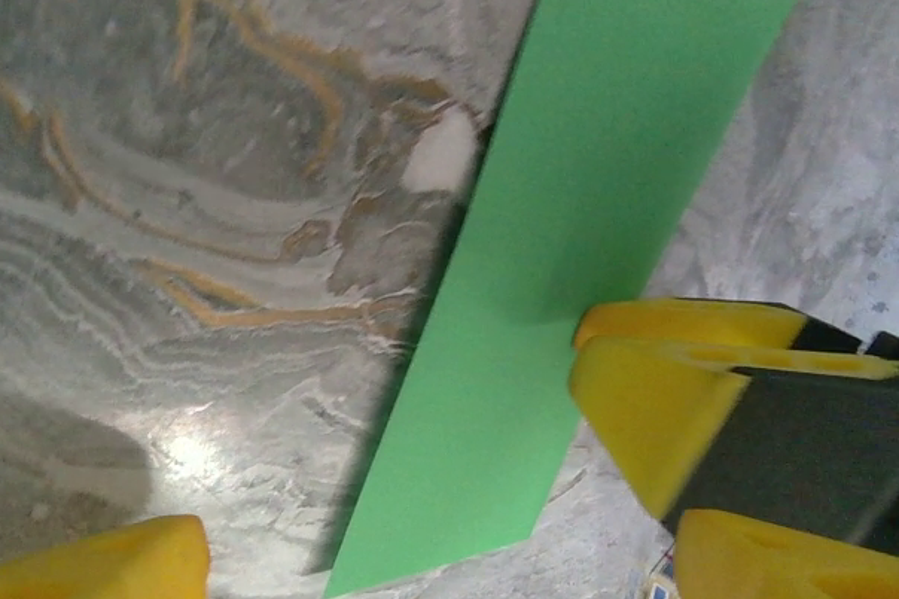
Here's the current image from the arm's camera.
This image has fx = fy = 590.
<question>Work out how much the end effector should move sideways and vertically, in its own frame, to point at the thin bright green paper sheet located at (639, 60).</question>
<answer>right 0.050m, then up 0.069m</answer>
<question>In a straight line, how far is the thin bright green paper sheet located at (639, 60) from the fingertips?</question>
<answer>0.125m</answer>
